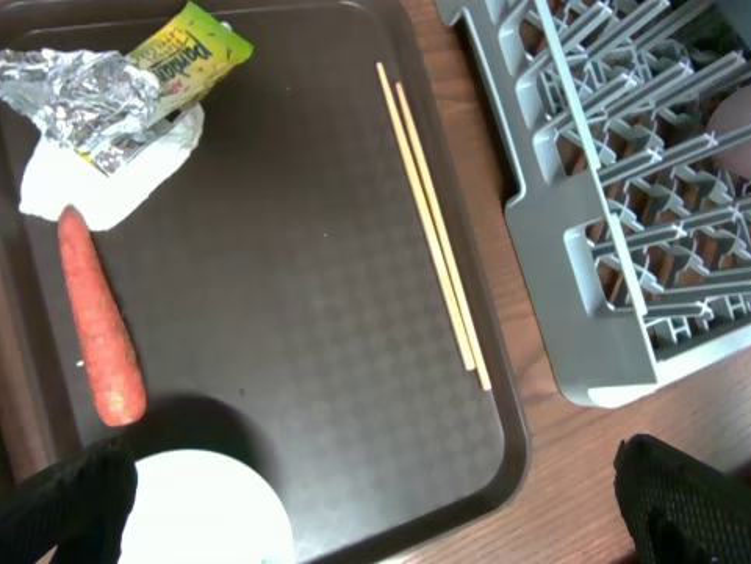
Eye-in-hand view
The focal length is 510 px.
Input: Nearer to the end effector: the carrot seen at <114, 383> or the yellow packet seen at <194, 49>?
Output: carrot
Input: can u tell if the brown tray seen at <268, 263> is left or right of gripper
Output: left
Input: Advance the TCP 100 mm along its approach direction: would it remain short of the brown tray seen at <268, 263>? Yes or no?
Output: Yes
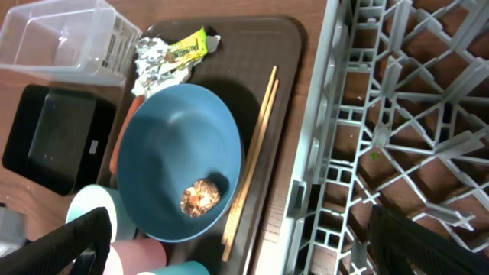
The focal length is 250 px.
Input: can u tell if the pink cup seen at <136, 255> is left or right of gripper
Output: left
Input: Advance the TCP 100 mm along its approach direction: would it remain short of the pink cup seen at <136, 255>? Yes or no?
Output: Yes
